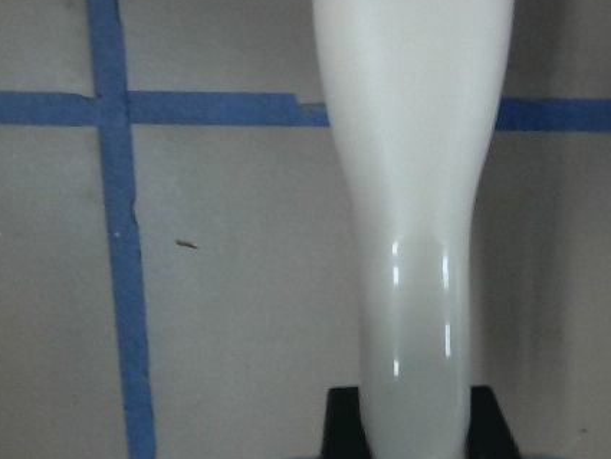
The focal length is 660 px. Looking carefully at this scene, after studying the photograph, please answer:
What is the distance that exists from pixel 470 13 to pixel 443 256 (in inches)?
1.76

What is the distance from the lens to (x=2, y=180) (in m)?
0.21

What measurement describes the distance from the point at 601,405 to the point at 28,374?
194mm

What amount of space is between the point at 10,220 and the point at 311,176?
95mm

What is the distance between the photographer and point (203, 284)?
21.9 centimetres

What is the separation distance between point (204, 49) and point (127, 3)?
0.03 m

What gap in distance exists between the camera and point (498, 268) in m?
0.21

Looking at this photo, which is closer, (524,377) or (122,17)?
(122,17)

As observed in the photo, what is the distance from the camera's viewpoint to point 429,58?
0.11 metres

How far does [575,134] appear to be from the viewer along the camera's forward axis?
0.19 metres

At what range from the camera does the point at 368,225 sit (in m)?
0.13

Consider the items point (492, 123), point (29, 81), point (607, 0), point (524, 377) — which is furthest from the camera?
point (524, 377)

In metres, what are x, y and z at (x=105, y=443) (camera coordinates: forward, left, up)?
(0.243, 0.068, -0.074)

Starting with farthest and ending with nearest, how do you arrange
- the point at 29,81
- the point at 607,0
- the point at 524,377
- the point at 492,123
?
the point at 524,377 → the point at 29,81 → the point at 607,0 → the point at 492,123

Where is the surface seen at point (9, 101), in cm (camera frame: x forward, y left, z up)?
(20.3, 8.7, 3.8)

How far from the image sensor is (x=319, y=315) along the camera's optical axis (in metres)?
0.22

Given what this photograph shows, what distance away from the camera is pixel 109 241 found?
0.710ft

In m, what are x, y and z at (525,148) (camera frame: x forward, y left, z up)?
(0.196, -0.067, 0.024)

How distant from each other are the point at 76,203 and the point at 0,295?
0.138 feet

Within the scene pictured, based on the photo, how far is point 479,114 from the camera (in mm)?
120

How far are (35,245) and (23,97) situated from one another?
0.154 feet

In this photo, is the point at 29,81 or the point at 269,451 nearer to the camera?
the point at 29,81

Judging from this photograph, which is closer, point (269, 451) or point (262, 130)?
point (262, 130)
